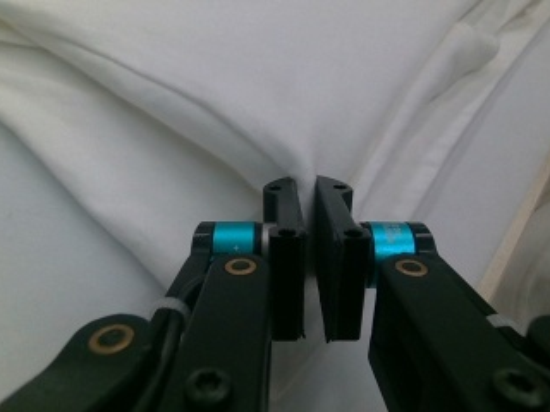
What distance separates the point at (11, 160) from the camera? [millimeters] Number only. 124
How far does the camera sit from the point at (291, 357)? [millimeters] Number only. 96
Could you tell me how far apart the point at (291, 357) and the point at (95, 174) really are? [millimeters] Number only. 86
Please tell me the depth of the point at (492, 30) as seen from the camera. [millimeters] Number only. 217
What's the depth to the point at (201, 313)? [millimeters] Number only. 60
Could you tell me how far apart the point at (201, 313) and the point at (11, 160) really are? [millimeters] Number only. 106
